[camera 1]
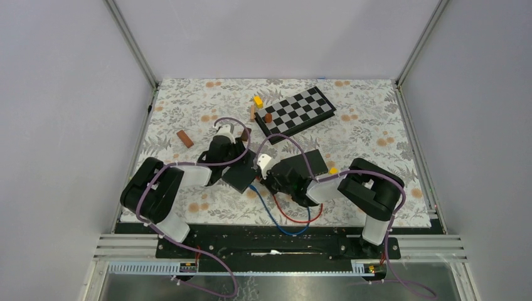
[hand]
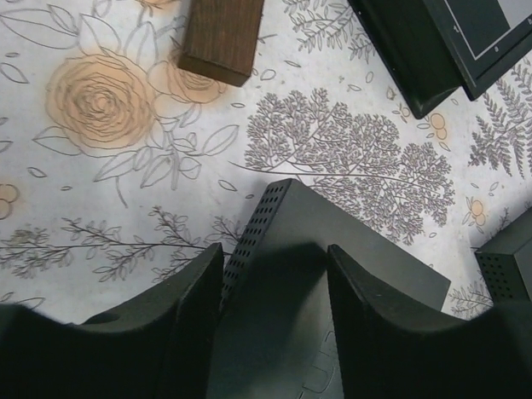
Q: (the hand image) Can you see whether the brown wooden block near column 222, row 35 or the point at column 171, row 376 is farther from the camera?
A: It's the brown wooden block near column 222, row 35.
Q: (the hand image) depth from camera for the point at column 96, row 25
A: I'd estimate 148 mm.
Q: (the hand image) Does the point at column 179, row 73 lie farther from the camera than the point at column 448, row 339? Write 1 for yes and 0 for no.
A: 1
